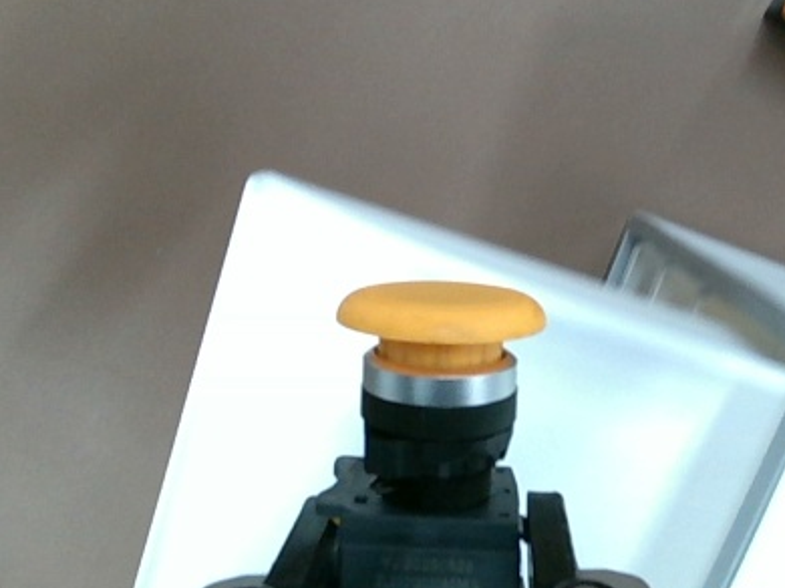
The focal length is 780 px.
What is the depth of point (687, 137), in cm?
47.4
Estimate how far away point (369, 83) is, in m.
0.47
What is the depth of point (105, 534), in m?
0.54
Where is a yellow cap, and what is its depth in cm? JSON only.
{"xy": [435, 327], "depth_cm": 13.8}
